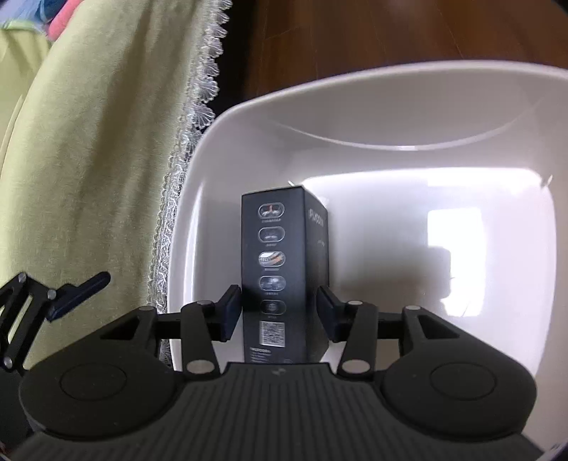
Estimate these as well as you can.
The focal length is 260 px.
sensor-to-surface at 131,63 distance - 0.292 metres
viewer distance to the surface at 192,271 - 0.191 metres
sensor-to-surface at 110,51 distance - 0.258 metres
